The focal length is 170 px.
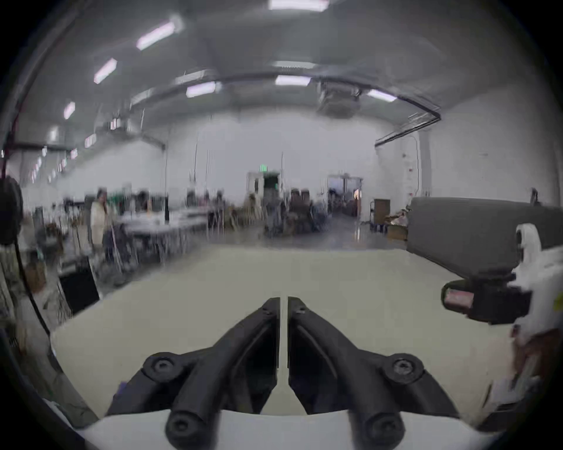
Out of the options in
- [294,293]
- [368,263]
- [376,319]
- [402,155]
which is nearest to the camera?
[376,319]

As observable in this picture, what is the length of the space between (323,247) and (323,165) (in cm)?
472.8

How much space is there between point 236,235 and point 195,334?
4131 mm

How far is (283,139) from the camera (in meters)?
6.736

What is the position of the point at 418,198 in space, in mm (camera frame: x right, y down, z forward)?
(1236, -243, 1166)

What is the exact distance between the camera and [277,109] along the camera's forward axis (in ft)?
21.221

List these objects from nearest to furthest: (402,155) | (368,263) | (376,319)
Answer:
(376,319) < (368,263) < (402,155)

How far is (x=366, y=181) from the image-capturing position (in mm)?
6926

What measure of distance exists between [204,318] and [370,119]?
9.272 metres

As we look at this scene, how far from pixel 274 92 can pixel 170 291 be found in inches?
290.59

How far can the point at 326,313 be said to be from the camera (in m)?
0.578

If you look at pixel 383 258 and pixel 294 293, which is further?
pixel 383 258

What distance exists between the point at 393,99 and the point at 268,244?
23.203ft

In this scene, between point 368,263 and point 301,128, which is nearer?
point 368,263

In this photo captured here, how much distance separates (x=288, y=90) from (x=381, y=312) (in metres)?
7.344

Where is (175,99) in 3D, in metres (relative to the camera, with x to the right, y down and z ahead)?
(-4.482, -5.338, 4.753)

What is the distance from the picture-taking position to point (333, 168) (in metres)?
6.900

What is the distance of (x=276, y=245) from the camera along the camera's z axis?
3.575 metres

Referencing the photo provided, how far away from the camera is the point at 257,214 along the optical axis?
588.9 cm

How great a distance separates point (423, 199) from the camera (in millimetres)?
1105

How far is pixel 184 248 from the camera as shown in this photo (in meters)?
1.241

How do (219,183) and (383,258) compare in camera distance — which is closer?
(383,258)

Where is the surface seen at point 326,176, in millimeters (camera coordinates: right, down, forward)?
(1956, -2171, 6961)
